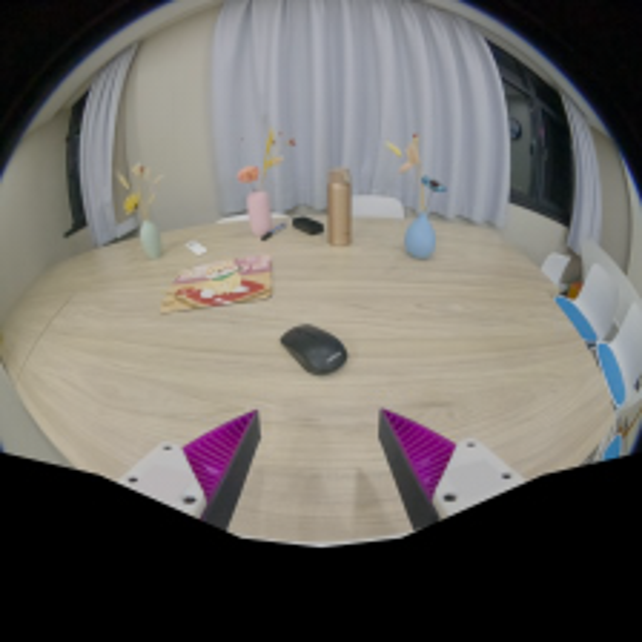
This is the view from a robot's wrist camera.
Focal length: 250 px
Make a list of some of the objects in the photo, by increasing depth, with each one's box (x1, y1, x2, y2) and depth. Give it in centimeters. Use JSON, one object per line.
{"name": "black computer mouse", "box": [281, 324, 347, 375], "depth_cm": 33.3}
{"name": "colorful illustrated placemat", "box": [160, 255, 272, 312], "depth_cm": 53.9}
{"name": "blue vase", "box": [404, 212, 436, 261], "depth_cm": 57.2}
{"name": "brown bottle", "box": [327, 169, 353, 246], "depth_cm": 61.7}
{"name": "light green vase", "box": [140, 221, 163, 258], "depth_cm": 62.5}
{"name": "pink vase", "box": [246, 192, 272, 235], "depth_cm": 67.8}
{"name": "white chair", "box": [353, 195, 404, 218], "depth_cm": 119.9}

